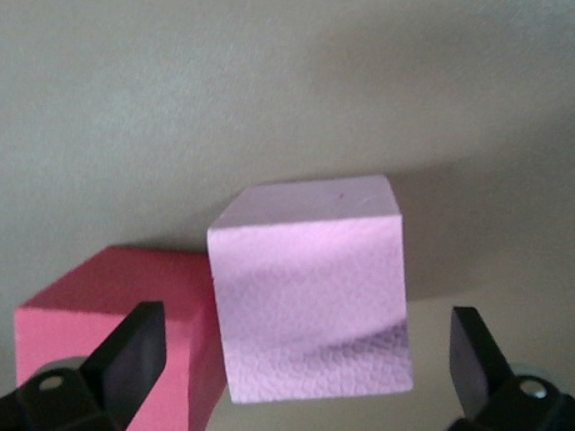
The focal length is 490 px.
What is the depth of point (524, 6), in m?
0.20
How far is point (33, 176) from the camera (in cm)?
21.4
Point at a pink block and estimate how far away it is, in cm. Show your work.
Pixel: (309, 285)
Endpoints: (215, 297), (403, 283)
Span in the image = √((403 − 215)² + (297 − 283)²) = 189 px
Physical span ≈ 5.9 cm
Distance from the camera = focal length × physical span ÷ span in the image = 490 × 5.9 ÷ 189 = 15.3 cm
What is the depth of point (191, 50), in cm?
20.3
